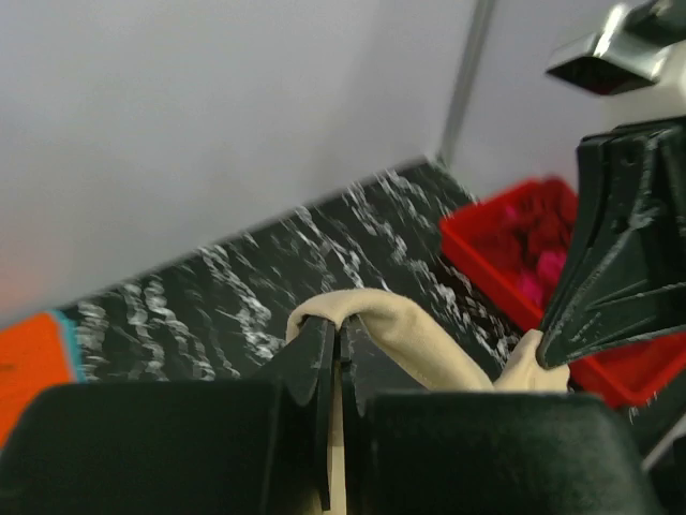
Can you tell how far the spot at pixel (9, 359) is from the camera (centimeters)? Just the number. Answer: 63.2
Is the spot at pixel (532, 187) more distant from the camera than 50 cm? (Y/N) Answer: Y
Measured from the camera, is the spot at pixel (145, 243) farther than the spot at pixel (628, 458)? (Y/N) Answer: Y
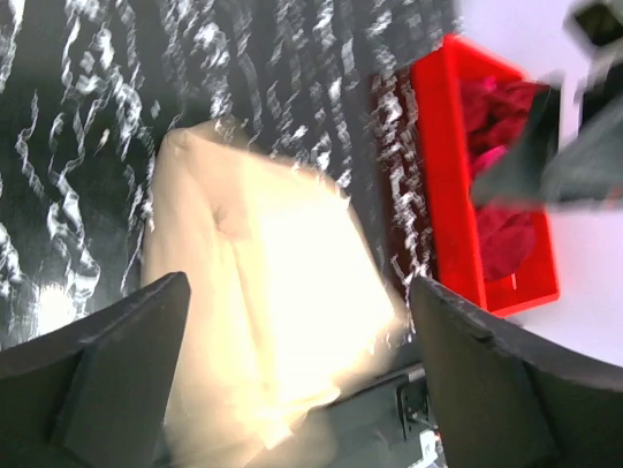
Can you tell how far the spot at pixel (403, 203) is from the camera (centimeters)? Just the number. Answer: 67.7
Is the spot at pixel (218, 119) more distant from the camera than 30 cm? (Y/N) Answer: Y
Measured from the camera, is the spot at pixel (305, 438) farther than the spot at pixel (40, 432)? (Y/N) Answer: Y
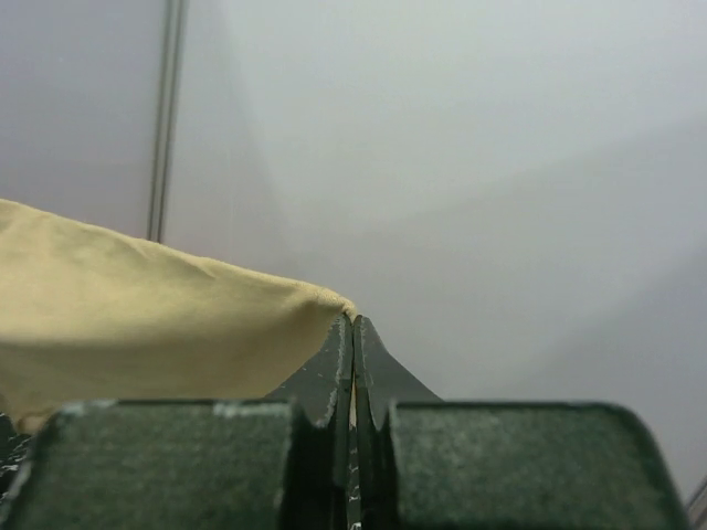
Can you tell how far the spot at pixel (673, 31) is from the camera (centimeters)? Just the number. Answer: 56.4
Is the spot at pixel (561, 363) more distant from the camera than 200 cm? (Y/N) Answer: N
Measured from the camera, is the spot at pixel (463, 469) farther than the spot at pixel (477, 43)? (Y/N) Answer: N
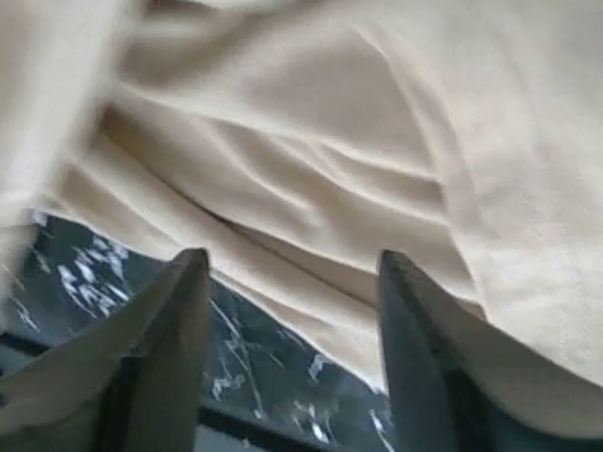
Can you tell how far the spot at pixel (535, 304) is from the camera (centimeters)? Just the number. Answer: 21.1
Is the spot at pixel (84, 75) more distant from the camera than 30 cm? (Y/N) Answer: N
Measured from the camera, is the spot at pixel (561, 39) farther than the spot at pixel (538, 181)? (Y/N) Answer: N
